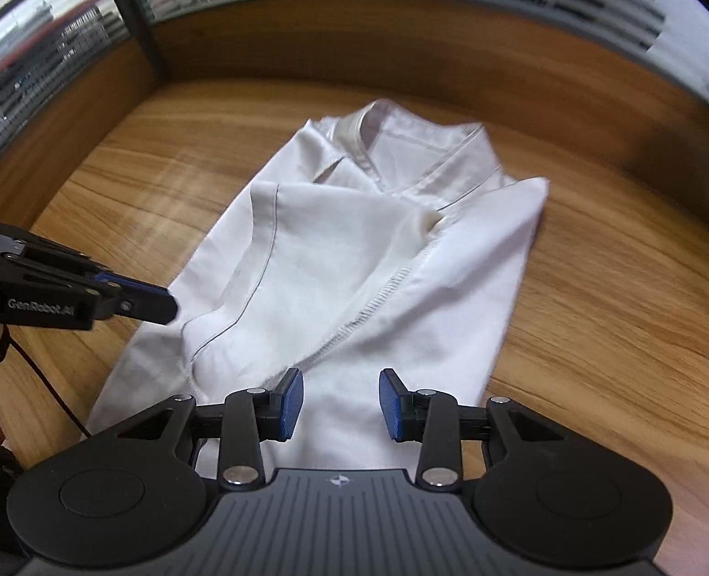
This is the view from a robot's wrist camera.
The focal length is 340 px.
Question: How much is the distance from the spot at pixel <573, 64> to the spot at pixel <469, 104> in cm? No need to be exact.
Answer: 14 centimetres

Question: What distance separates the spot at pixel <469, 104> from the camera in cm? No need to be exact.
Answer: 35 centimetres

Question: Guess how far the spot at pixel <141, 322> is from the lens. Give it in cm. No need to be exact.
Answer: 26 centimetres

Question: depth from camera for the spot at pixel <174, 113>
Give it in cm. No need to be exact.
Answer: 45 centimetres

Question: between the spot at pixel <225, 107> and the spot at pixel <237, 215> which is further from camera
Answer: the spot at pixel <225, 107>

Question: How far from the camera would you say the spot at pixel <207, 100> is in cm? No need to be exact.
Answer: 45 centimetres

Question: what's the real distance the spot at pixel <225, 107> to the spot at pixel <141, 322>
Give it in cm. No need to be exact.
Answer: 33 centimetres

